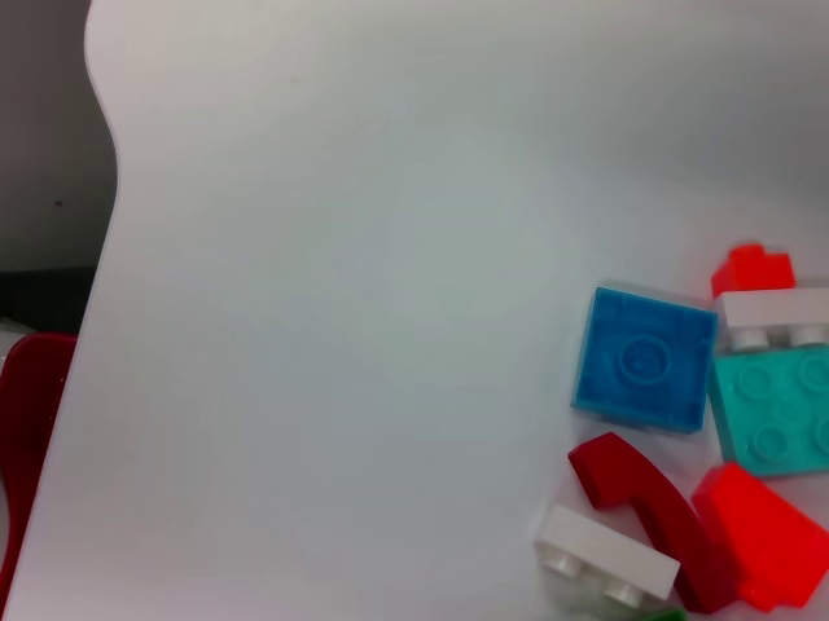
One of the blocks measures 3.2 centimetres across.
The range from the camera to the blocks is 20.4 centimetres.
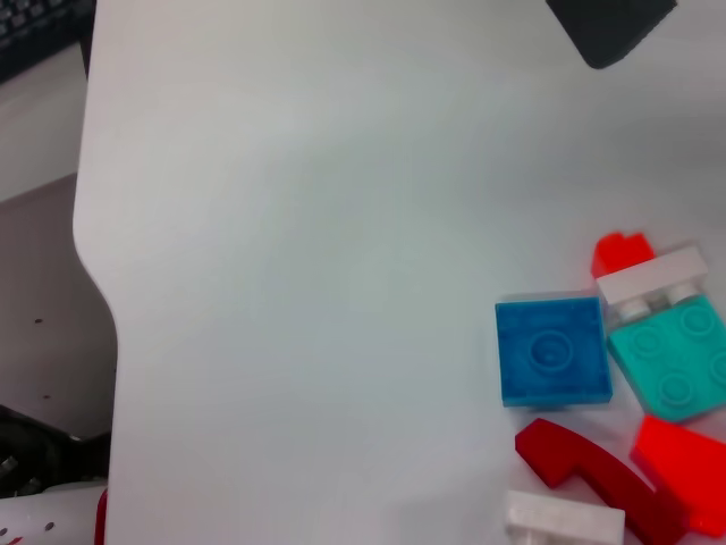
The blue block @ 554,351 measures 3.2 centimetres across.
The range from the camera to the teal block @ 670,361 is 20.4 centimetres.
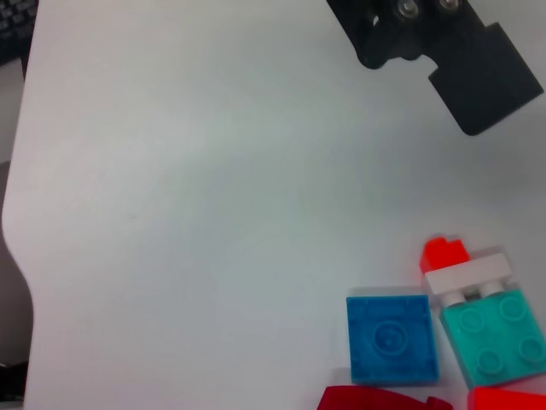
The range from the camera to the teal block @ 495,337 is 19.4 centimetres.
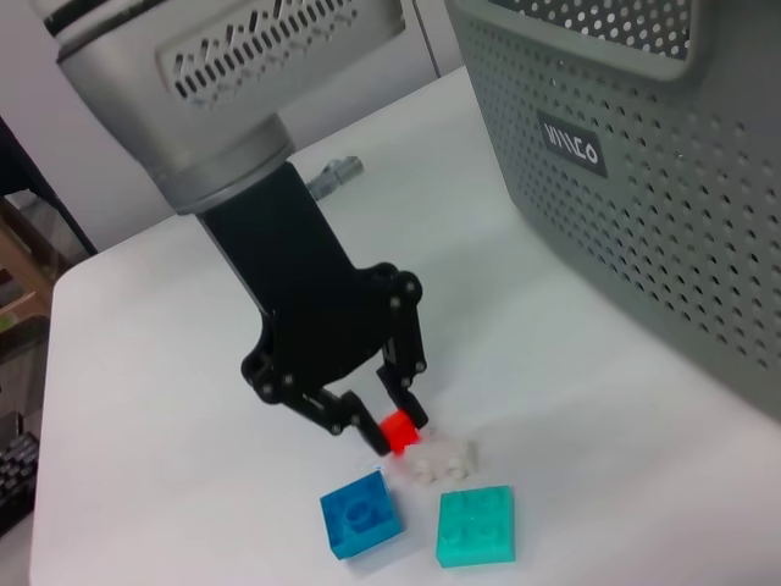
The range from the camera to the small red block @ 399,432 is 36.2 centimetres.
